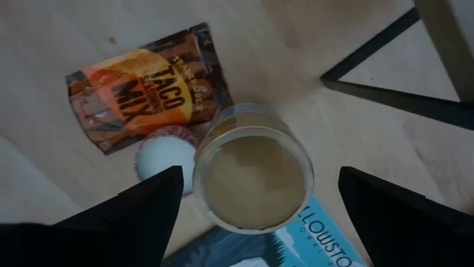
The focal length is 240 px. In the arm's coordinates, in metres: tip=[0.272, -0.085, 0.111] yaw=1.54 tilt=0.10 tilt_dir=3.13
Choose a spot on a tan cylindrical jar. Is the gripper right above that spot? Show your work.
Tan cylindrical jar: pixel (252, 167)
Where the gripper would land: (261, 170)
Gap right in the image ≈ -0.004 m
Gap up in the image ≈ 0.002 m
Image right, in the arm's axes = (cos(yaw), sin(yaw)) = (cos(1.54), sin(1.54)) = (0.031, 1.000)
Image up, in the arm's axes = (-sin(yaw), cos(yaw)) = (-1.000, 0.031)
Move = gap right × image right + gap up × image up = -0.004 × (0.031, 1.000) + 0.002 × (-1.000, 0.031) = (-0.002, -0.004) m
Target = tip + move = (0.272, -0.085) + (-0.002, -0.004) = (0.270, -0.089) m
Length of the move = √((-0.002)² + (-0.004)²) = 0.004 m
Lined up (within 0.02 m)? 0.004 < 0.02, so yes
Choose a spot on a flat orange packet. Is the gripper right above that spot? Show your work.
Flat orange packet: pixel (144, 85)
Where the gripper would land: (261, 170)
Gap right in the image ≈ -0.089 m
Gap up in the image ≈ 0.033 m
Image right, in the arm's axes = (cos(yaw), sin(yaw)) = (cos(1.54), sin(1.54)) = (0.031, 1.000)
Image up, in the arm's axes = (-sin(yaw), cos(yaw)) = (-1.000, 0.031)
Move = gap right × image right + gap up × image up = -0.089 × (0.031, 1.000) + 0.033 × (-1.000, 0.031) = (-0.036, -0.088) m
Target = tip + move = (0.272, -0.085) + (-0.036, -0.088) = (0.236, -0.173) m
Length of the move = √((-0.036)² + (-0.088)²) = 0.095 m
Lined up (within 0.02 m)? 0.095 ≥ 0.02, so no
